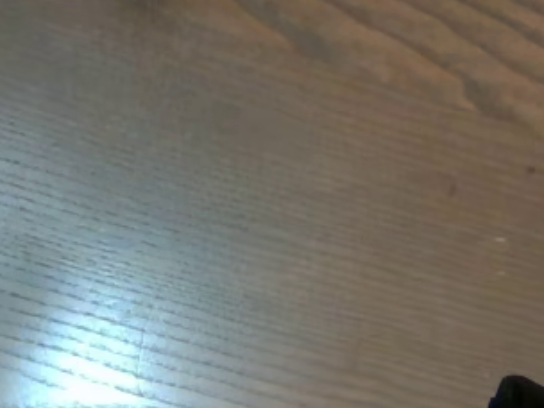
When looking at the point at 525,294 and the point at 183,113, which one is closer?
the point at 183,113

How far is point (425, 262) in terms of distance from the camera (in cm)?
29.1

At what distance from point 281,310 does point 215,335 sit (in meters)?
0.034

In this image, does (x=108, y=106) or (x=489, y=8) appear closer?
(x=108, y=106)

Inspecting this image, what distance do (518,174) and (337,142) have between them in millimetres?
90

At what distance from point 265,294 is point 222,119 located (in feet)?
0.283

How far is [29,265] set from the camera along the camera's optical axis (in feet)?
0.815

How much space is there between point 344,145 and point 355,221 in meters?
0.036

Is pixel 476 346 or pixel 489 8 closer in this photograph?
pixel 489 8

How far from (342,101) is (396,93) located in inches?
0.95

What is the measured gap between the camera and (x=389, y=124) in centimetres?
26.6

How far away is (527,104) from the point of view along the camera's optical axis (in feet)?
0.910

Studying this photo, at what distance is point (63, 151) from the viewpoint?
0.237 meters

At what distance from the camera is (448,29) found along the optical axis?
0.259m

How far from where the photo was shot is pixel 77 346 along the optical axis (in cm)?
26.5

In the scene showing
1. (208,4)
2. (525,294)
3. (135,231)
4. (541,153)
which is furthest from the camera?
(525,294)

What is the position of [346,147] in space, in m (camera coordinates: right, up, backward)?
(0.032, 0.025, -0.265)

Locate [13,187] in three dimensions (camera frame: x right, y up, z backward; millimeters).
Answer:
(-111, 7, -237)

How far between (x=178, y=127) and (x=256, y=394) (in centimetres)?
14.1

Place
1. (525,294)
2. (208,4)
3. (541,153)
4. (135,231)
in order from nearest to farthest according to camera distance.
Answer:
(208,4) < (135,231) < (541,153) < (525,294)

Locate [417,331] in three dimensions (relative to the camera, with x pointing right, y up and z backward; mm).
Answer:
(72, -64, -303)

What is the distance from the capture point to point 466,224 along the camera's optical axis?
0.290 m

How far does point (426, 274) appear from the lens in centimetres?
29.4
